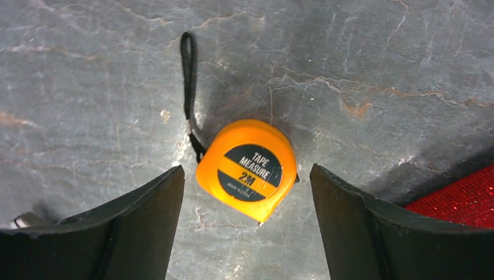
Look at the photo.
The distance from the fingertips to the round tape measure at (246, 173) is 5 millimetres.
